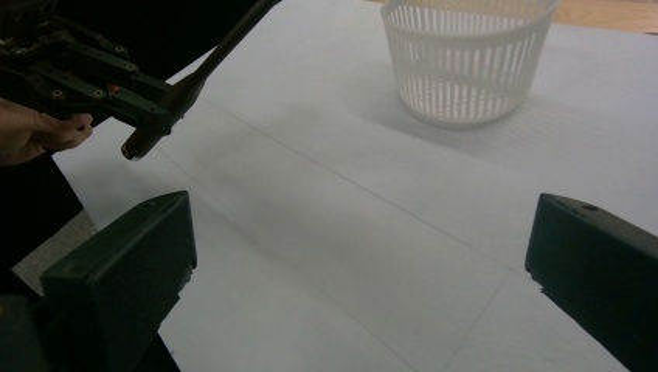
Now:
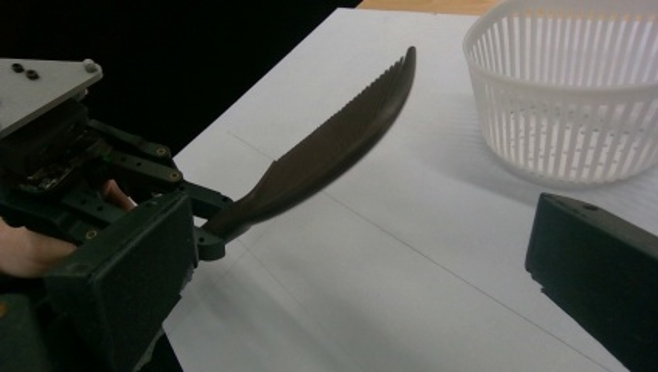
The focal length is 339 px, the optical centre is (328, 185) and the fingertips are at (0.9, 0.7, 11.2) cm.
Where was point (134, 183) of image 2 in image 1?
[92, 74]
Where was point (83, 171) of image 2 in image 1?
[49, 50]
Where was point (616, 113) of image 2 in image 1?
[495, 65]
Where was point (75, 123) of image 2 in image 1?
[47, 3]
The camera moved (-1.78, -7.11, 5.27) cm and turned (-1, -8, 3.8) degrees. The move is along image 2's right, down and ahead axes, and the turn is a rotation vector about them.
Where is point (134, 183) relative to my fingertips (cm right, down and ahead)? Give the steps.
In image 1: (92, 74)
Lens distortion: small
With the camera's turn undone = (92, 74) rotated by (1, 8, -3.8) degrees = (149, 90)
Shift in y = 90 - 183 = -93 px
Pixels from centre = 90 - 185 = -95 px
Depth = (focal length * move down - pixels from centre * move ahead) / shift = (339 * (-7.11) - (-95) * 5.27) / (-93) = (-2410.29 - (-500.65)) / (-93) = -1909.64 / (-93) = 20.5 cm
Right of the camera = (x - centre x) * depth / focal length = (134 - 328) * 20.5 / 339 = -11.7 cm
Down from the camera = (y - centre y) * depth / focal length = (183 - 185) * 20.5 / 339 = -0.1 cm
Offset = (right, down, depth) - fingertips = (-11.7, -0.1, 20.5) - (0.9, 0.7, 11.2) = (-12.6, -0.8, 9.3) cm
Between the fingers? no
